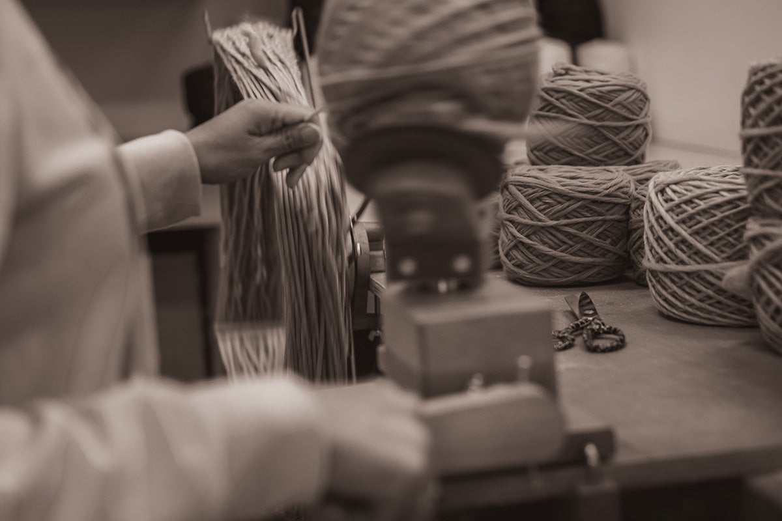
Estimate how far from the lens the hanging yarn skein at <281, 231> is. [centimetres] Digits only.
158
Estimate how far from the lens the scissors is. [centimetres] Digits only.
158
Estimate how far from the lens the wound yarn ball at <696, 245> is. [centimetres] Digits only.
165
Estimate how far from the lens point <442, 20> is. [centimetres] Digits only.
115
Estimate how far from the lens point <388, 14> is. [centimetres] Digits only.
115
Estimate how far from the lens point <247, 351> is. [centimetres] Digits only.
170
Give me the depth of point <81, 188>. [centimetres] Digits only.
116
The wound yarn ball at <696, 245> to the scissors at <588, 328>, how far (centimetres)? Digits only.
19
